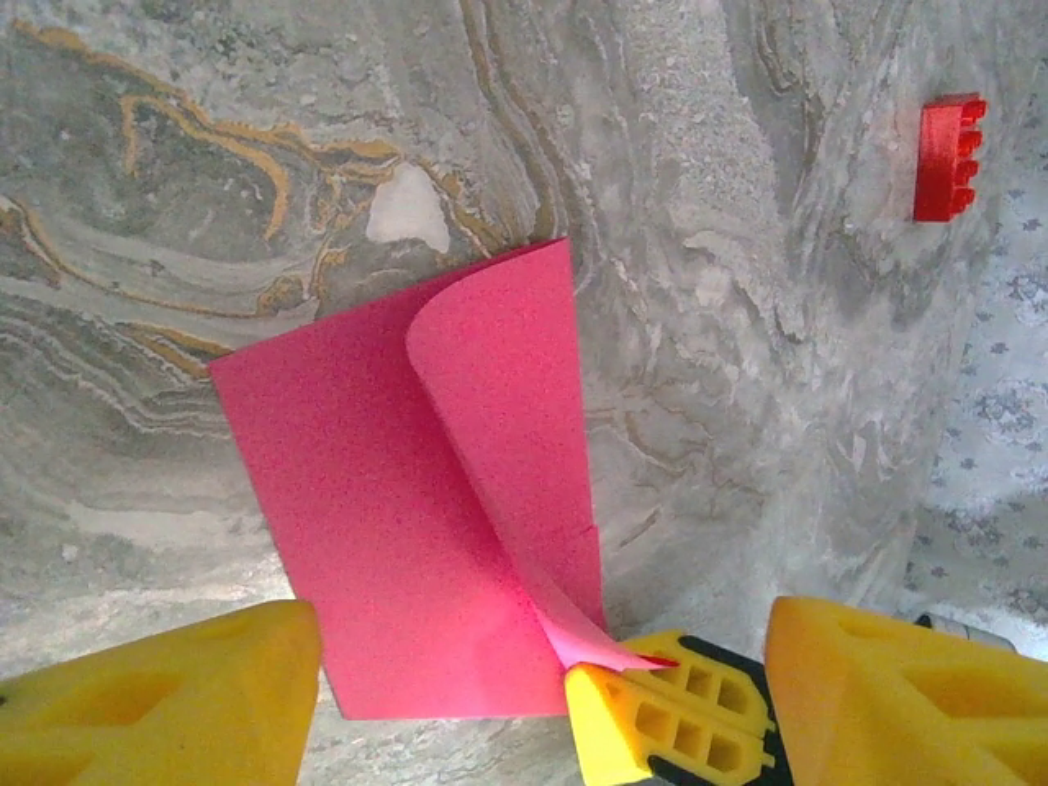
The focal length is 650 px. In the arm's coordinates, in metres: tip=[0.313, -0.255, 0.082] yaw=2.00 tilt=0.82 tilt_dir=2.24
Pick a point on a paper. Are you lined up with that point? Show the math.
Paper: at (410, 433)
Spot straight below the gripper: (316, 499)
Error right in the image ≈ 0.025 m
Error up in the image ≈ 0.008 m
Image right, in the arm's axes = (cos(yaw), sin(yaw)) = (cos(2.00), sin(2.00)) = (-0.416, 0.909)
Image up, in the arm's axes = (-sin(yaw), cos(yaw)) = (-0.909, -0.416)
Move = error right × image right + error up × image up = 0.025 × (-0.416, 0.909) + 0.008 × (-0.909, -0.416) = (-0.018, 0.019) m
Target = tip + move = (0.313, -0.255) + (-0.018, 0.019) = (0.295, -0.236) m
Distance to move = √((-0.018)² + 0.019²) = 0.026 m
Lined up (within 0.02 m)? 0.026 ≥ 0.02, so no
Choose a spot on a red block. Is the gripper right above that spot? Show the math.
Red block: at (952, 135)
Spot straight below the gripper: (316, 499)
Error right in the image ≈ 0.368 m
Error up in the image ≈ 0.099 m
Image right, in the arm's axes = (cos(yaw), sin(yaw)) = (cos(2.00), sin(2.00)) = (-0.416, 0.909)
Image up, in the arm's axes = (-sin(yaw), cos(yaw)) = (-0.909, -0.416)
Move = error right × image right + error up × image up = 0.368 × (-0.416, 0.909) + 0.099 × (-0.909, -0.416) = (-0.243, 0.293) m
Target = tip + move = (0.313, -0.255) + (-0.243, 0.293) = (0.070, 0.038) m
Distance to move = √((-0.243)² + 0.293²) = 0.381 m
Lined up (within 0.02 m)? 0.381 ≥ 0.02, so no
